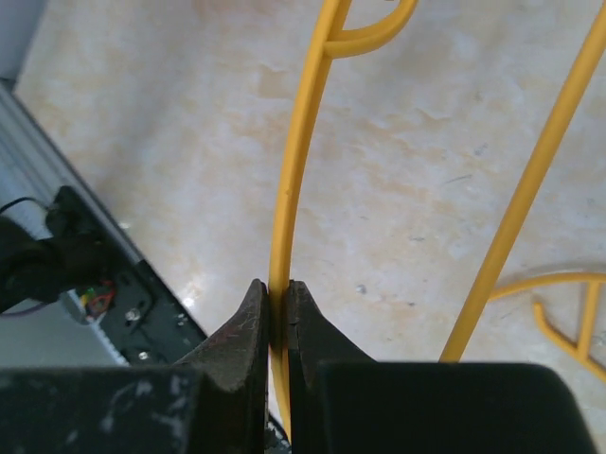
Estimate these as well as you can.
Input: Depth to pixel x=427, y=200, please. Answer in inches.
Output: 12.7
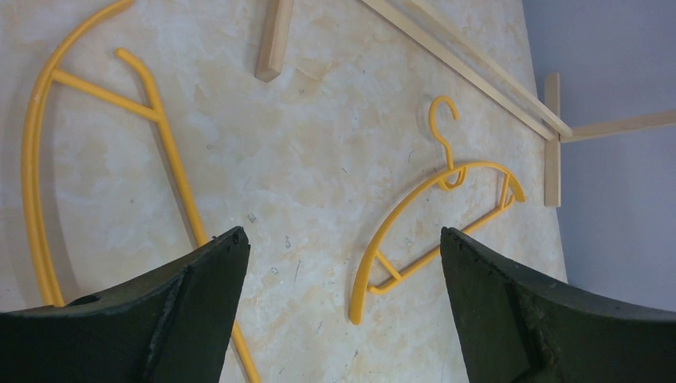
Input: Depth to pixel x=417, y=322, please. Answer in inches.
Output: 15.2
